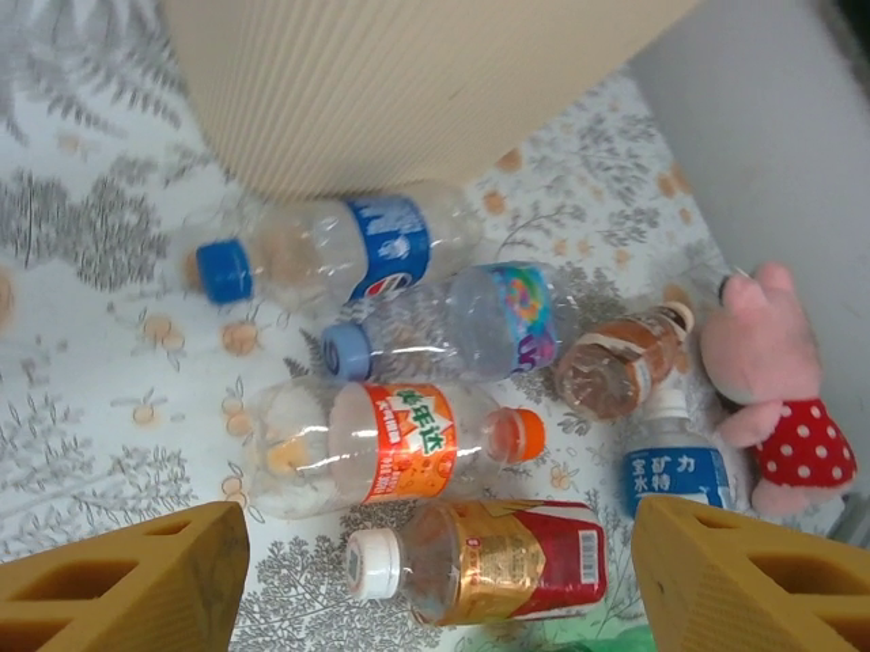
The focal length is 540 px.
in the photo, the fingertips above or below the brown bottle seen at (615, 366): below
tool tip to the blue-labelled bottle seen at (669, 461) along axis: 21 centimeters
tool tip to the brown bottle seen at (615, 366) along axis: 22 centimeters
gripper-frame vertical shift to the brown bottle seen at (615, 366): down by 9 centimeters
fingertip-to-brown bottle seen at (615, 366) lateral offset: right by 11 centimeters
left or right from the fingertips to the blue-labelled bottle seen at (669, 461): right
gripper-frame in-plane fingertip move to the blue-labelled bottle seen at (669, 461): right by 15 centimeters, down by 15 centimeters
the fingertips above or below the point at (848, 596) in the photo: above
